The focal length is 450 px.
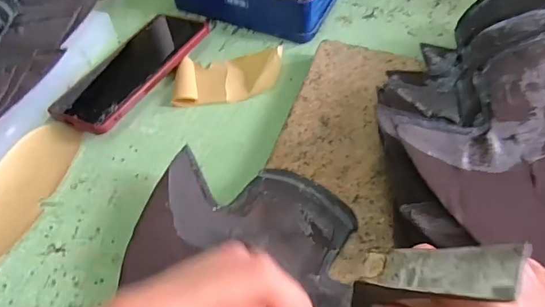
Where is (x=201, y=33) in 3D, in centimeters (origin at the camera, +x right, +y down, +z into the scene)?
(-7.2, -12.3, 46.1)

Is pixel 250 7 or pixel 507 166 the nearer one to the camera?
pixel 507 166

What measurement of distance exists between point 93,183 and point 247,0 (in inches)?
9.42

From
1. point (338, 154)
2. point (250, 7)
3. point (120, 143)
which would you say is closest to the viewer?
point (338, 154)

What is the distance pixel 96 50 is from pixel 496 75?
0.384 m

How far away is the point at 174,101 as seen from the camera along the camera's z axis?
42.9 cm

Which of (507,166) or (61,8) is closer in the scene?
(507,166)

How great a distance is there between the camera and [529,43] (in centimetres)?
28.8

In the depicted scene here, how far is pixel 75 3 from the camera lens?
1.506 feet

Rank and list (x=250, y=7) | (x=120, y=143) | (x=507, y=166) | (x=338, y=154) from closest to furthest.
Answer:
(x=507, y=166) < (x=338, y=154) < (x=120, y=143) < (x=250, y=7)

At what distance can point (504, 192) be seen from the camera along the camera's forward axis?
27.6cm

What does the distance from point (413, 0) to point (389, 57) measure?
4.92 inches

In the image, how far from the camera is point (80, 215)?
376 millimetres

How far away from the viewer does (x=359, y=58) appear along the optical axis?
1.409 ft

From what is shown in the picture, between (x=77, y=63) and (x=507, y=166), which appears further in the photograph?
(x=77, y=63)

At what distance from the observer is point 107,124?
0.401m

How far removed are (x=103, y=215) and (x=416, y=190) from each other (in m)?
0.250

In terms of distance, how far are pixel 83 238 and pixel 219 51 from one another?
232mm

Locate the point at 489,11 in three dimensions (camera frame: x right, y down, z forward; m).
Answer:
(0.180, -0.118, 0.364)

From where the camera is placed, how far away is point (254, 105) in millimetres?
432

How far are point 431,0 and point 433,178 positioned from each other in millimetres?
309

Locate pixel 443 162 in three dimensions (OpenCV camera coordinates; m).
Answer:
(0.111, 0.006, 0.287)

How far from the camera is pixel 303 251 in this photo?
31.9 cm
